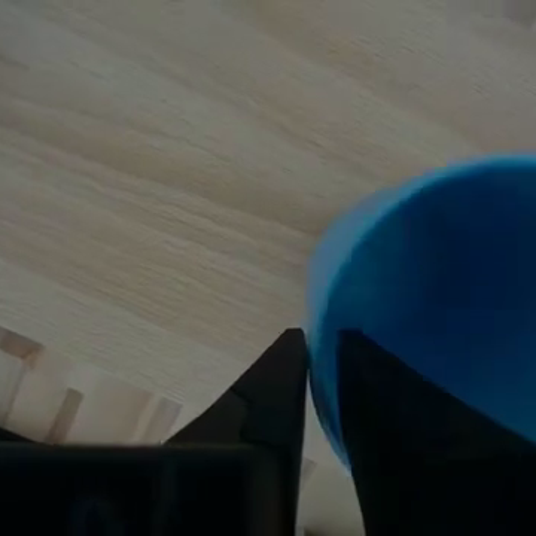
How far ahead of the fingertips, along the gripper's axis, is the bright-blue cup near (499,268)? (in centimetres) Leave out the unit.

4.4

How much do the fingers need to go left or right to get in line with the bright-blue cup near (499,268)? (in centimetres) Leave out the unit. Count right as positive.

+5.7

